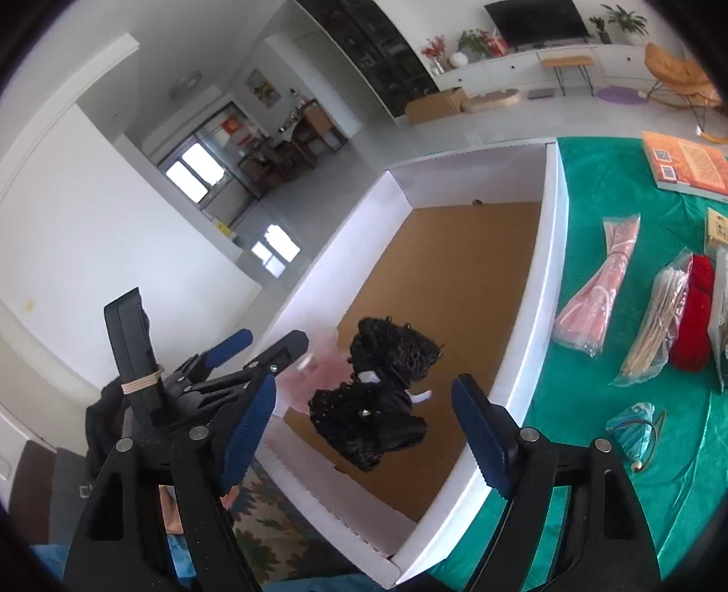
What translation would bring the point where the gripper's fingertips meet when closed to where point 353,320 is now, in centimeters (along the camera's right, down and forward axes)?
(-1.2, -1.0, 28.4)

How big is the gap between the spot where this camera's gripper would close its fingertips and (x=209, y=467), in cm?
8.2

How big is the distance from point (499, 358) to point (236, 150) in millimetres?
5597

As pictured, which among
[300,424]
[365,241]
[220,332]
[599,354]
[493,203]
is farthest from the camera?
[220,332]

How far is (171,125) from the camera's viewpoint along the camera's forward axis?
10.655ft

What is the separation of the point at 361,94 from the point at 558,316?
4.54 m

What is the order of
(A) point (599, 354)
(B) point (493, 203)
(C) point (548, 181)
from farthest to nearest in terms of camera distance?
(B) point (493, 203)
(C) point (548, 181)
(A) point (599, 354)

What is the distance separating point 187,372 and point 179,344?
192.4 cm

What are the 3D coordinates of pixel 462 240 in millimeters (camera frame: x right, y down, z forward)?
(146, -88, 379)

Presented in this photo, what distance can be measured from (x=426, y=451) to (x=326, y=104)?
15.169 ft

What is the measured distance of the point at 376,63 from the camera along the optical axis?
2.40 metres

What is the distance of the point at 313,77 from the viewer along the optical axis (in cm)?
327.8

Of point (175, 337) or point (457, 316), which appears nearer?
point (457, 316)

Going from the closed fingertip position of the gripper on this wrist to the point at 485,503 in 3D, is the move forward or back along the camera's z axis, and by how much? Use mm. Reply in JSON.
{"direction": "forward", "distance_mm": 48}

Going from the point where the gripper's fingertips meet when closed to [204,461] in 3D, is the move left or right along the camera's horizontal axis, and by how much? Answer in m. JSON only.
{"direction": "left", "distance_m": 0.045}

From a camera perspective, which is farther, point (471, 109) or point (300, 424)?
point (471, 109)

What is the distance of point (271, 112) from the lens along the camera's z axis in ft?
13.42

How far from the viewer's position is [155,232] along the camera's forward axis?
151.6 cm

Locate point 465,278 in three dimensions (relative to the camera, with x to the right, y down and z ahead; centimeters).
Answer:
(13.2, -3.0, 33.7)

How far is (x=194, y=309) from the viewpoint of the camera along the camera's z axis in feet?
5.88

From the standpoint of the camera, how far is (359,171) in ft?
8.65

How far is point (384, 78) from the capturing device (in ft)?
8.38

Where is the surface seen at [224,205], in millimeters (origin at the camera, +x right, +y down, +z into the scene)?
(-2427, -1724, 4424)

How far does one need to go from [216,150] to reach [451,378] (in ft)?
18.11

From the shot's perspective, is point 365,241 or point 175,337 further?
point 175,337

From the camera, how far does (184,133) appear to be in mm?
3591

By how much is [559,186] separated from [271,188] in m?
5.08
